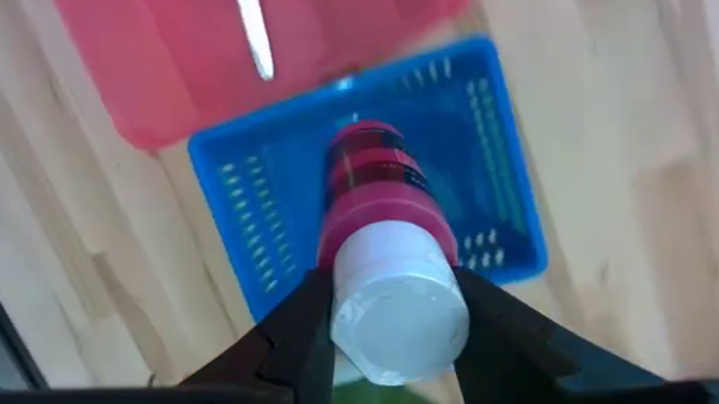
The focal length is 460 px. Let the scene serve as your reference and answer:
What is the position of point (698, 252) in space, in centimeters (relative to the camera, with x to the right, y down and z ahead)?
(19.5, 2.9, 26.1)

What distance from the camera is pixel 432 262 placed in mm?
90

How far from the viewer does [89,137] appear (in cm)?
30.9

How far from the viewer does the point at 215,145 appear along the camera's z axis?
0.771 feet

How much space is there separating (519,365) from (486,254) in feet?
0.57

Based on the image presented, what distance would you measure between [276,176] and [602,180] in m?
0.19

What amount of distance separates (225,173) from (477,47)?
5.60 inches

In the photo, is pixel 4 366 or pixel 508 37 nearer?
pixel 508 37

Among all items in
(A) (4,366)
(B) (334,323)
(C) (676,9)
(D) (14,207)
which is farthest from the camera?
(A) (4,366)

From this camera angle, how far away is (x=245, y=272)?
245 millimetres

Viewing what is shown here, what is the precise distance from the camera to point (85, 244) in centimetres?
32.9

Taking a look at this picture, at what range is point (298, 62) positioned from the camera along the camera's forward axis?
27.4 cm

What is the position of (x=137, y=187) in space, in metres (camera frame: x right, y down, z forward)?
(-0.152, -0.010, 0.311)

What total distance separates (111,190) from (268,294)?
0.15 metres

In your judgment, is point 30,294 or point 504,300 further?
point 30,294

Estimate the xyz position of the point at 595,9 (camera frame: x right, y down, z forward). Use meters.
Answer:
(0.125, -0.101, 0.243)

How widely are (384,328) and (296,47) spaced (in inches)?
8.78

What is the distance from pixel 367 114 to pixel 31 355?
1.101 feet

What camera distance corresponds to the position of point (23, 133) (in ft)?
1.04

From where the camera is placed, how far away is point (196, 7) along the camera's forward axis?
10.87 inches

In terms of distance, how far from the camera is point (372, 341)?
87 mm

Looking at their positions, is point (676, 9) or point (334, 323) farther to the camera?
point (676, 9)

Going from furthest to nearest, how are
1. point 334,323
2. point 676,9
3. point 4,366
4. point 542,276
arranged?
point 4,366
point 542,276
point 676,9
point 334,323
